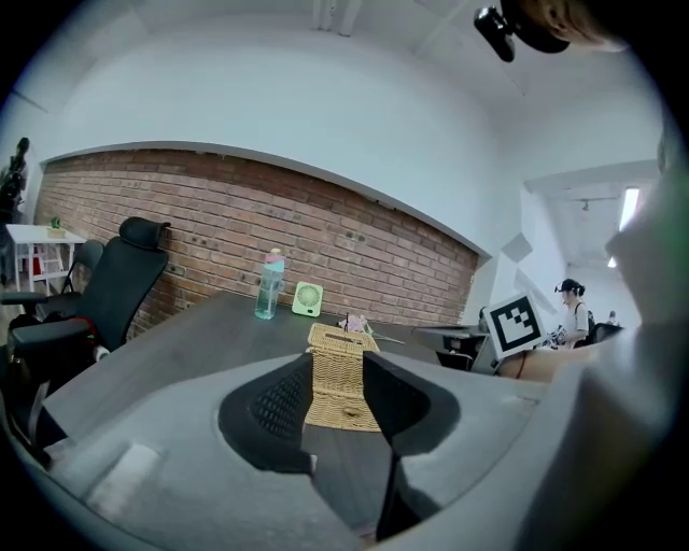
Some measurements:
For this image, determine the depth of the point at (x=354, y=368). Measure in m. 0.345 m
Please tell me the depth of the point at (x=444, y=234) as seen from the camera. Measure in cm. 103.9 cm
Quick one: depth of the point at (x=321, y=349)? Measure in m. 0.336 m
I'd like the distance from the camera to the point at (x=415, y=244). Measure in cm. 98.5 cm
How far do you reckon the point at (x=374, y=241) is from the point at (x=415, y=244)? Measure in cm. 29.1 cm
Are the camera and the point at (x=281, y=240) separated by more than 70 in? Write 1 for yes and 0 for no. 0
